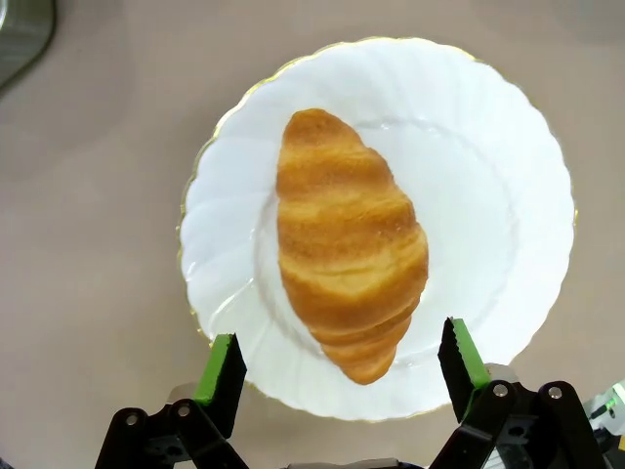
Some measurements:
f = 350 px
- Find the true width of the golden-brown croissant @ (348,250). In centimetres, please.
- Around 6.7 centimetres.
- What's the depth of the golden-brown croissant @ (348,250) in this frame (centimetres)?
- Around 13.9 centimetres.
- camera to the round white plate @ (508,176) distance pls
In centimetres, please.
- Around 16.4 centimetres.
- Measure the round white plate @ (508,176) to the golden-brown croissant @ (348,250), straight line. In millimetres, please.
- Around 99 millimetres.
